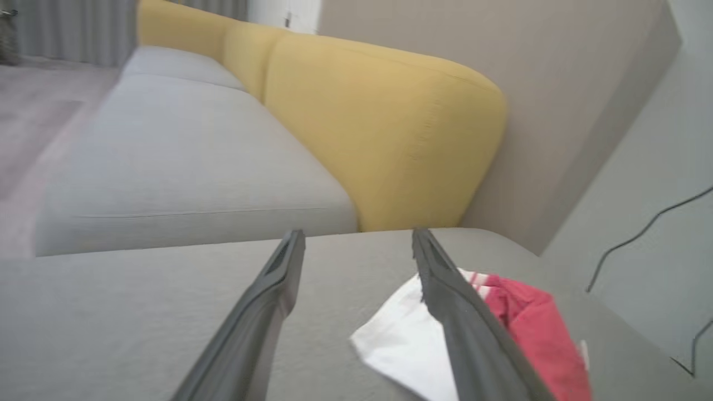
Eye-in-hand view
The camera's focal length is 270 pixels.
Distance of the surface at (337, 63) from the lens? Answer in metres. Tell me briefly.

The surface at (337, 63) appears at a camera distance of 0.802 m.

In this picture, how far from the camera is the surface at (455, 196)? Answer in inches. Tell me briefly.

The surface at (455, 196) sits 27.7 in from the camera.

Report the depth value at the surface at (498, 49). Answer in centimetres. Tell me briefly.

The camera sees the surface at (498, 49) at a depth of 71.4 cm.

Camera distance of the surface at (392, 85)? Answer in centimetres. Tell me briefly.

The distance from the camera to the surface at (392, 85) is 61.0 cm.

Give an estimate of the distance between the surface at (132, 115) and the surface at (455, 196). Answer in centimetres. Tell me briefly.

The Euclidean distance from the surface at (132, 115) to the surface at (455, 196) measures 84.3 cm.

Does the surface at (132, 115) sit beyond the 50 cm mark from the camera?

Yep.

